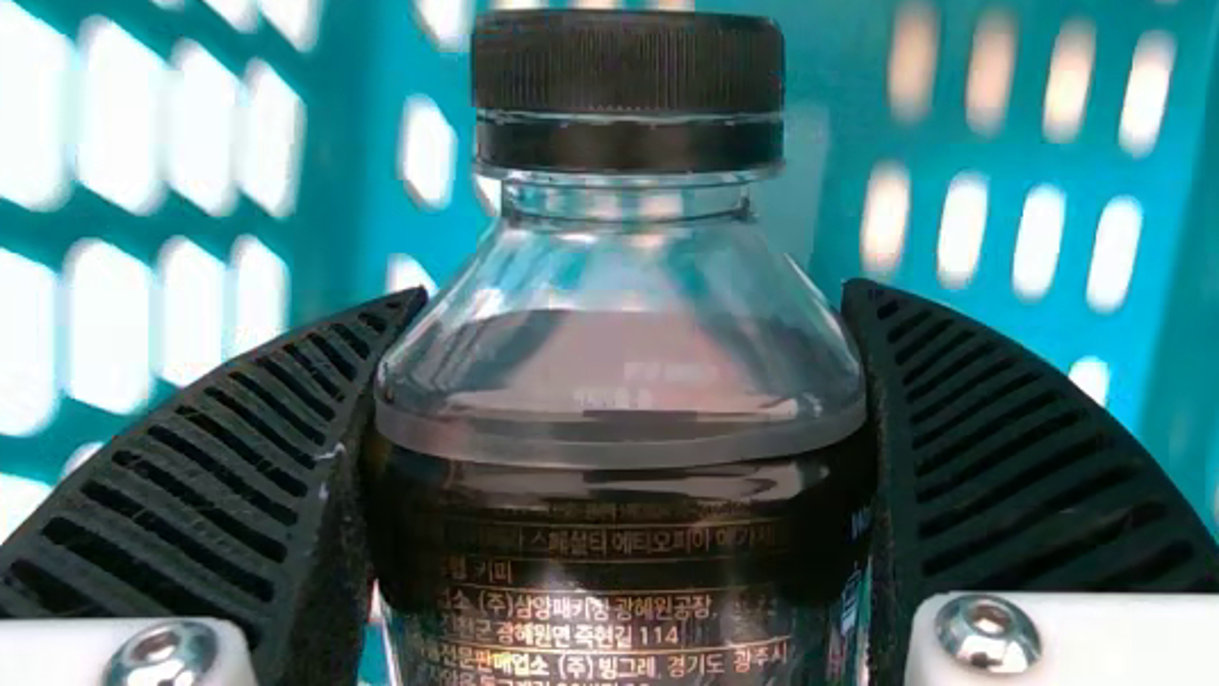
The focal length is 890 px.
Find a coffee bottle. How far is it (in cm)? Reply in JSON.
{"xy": [630, 577], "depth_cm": 8.9}
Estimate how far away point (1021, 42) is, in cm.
20.1
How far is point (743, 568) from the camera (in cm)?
9.2
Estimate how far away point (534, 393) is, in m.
0.093
